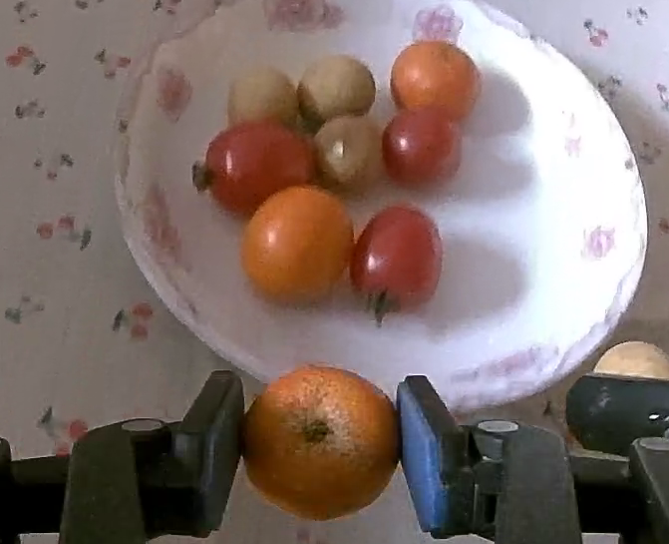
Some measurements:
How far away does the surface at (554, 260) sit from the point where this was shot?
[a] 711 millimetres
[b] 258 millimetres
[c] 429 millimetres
[b]
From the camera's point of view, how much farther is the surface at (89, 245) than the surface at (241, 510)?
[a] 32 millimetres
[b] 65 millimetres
[a]
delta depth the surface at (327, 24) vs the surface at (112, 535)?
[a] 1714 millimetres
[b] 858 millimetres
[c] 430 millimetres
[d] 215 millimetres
[d]
